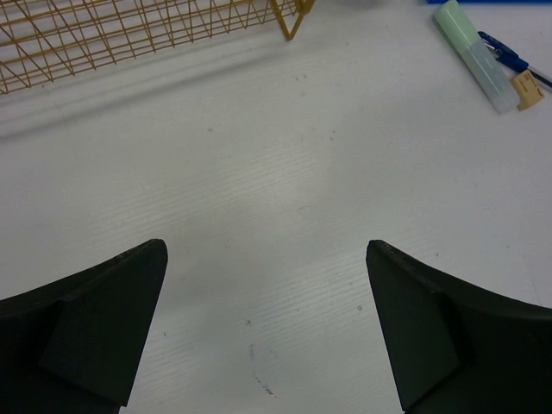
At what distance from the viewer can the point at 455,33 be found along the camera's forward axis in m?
0.307

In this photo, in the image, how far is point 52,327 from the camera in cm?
7.6

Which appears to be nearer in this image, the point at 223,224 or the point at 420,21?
the point at 223,224

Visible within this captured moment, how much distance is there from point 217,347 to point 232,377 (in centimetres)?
2.6

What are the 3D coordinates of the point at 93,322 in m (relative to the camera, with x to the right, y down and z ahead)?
(-0.052, 0.031, 0.093)

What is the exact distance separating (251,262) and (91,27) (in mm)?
220

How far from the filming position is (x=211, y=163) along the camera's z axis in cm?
26.6

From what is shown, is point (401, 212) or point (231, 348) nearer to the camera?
point (231, 348)

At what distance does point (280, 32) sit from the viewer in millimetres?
288

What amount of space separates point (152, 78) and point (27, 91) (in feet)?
0.292

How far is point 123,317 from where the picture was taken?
11.0 centimetres

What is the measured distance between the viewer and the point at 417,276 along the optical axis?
0.324ft

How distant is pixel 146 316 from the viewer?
129 millimetres

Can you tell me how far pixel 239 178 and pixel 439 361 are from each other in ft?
0.686

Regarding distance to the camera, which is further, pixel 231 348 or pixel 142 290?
pixel 231 348

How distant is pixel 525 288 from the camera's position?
0.312 meters

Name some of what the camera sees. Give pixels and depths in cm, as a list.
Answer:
- blue pen [504, 56]: 32.6 cm
- pale green tube [472, 53]: 30.8 cm

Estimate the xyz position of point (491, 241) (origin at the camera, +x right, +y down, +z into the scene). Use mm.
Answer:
(197, 28, 309)
